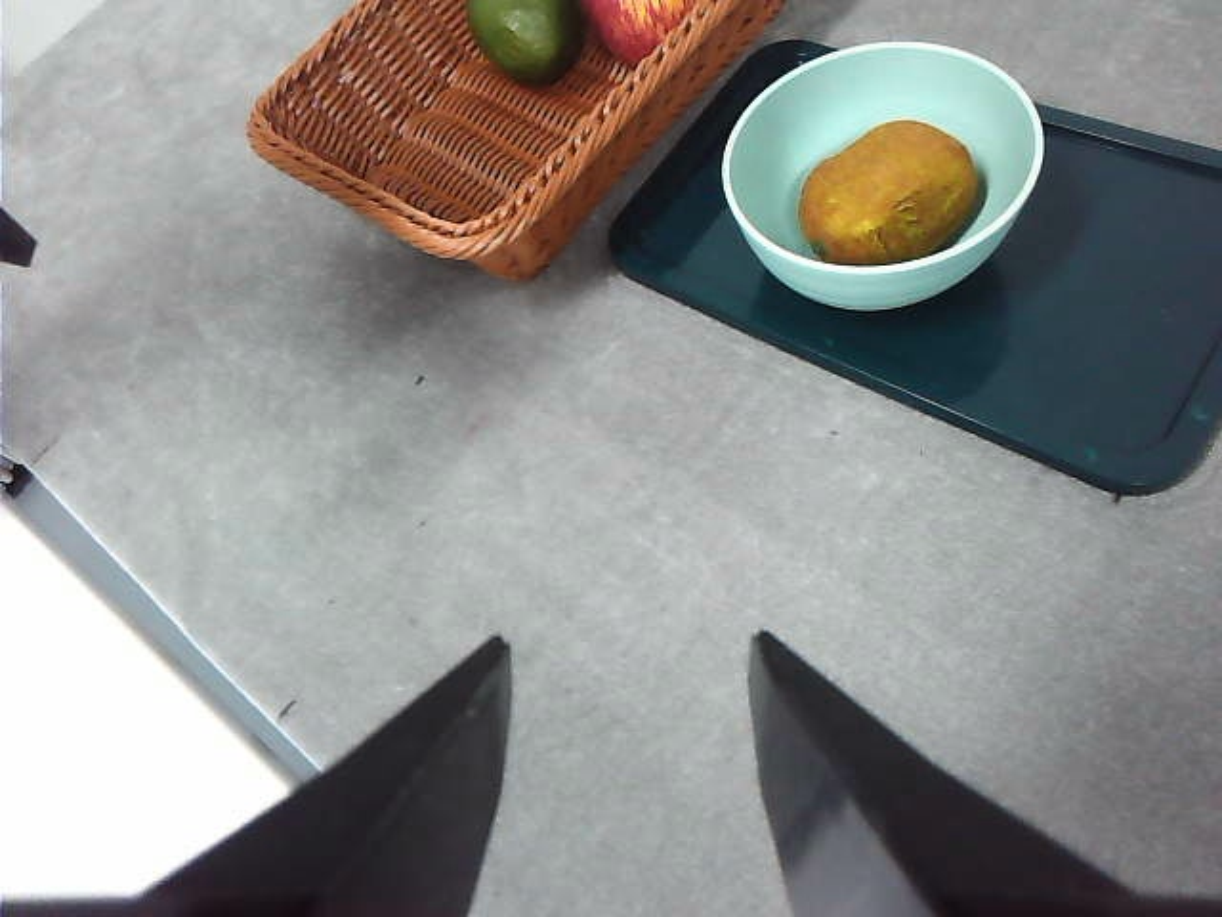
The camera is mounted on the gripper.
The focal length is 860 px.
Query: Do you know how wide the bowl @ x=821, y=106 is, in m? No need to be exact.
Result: 0.12
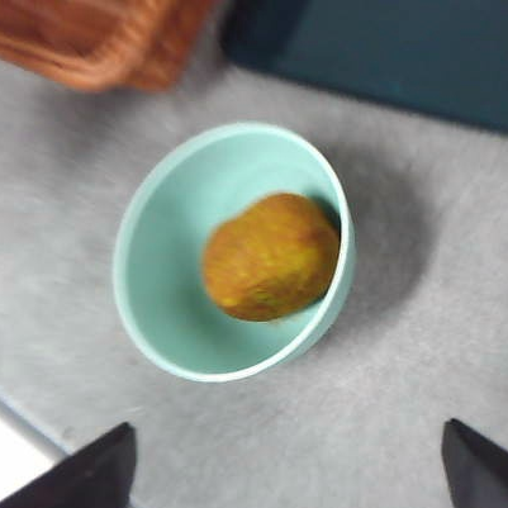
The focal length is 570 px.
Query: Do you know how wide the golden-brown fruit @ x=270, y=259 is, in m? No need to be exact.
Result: 0.07
